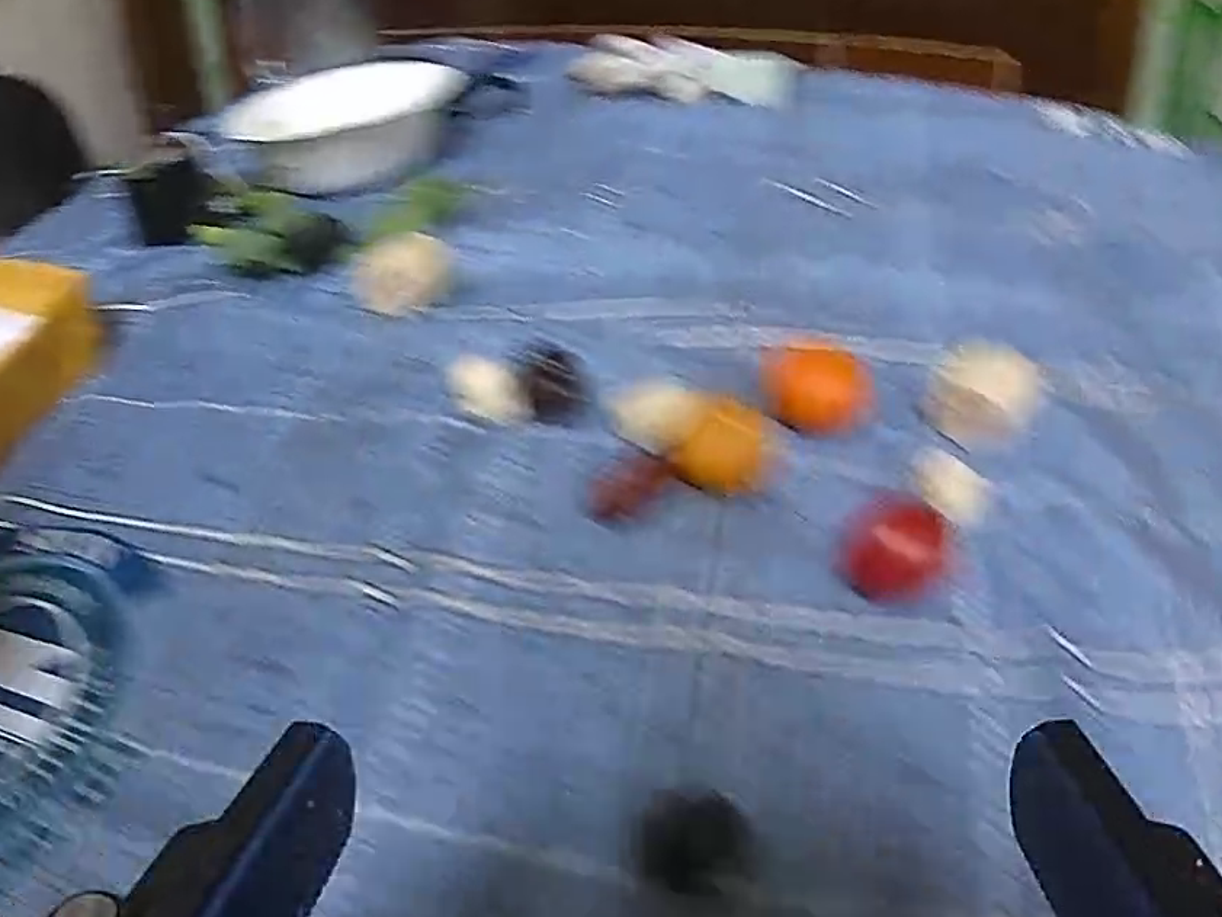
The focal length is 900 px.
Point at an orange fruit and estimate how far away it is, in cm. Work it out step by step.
Location: (814, 382)
Opposite edges: (763, 388), (871, 388)
Size in the image = 871 - 763 = 108 px
Real size: about 3.8 cm
Depth = focal length * real size / size in the image = 900 * 3.8 / 108 = 31.7 cm
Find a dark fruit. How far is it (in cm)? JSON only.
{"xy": [555, 382], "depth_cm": 31.7}
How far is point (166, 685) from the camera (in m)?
0.235
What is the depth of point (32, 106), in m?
1.013
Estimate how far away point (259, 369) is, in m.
0.358
